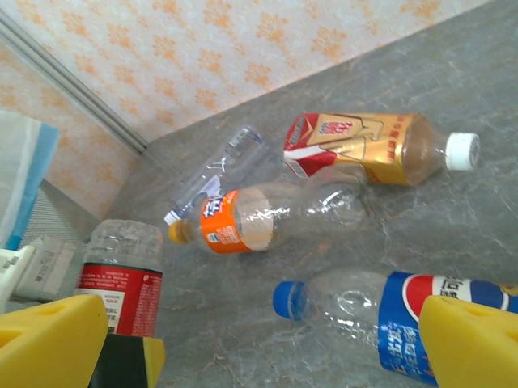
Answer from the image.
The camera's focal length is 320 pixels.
The distance between the lens and the yellow cap located at 176,229 is 39.8 centimetres.
The real width of the white cap located at 463,145 is roughly 2.7 centimetres.
The distance from the camera to the white cap located at 463,145 is 24.3 centimetres.
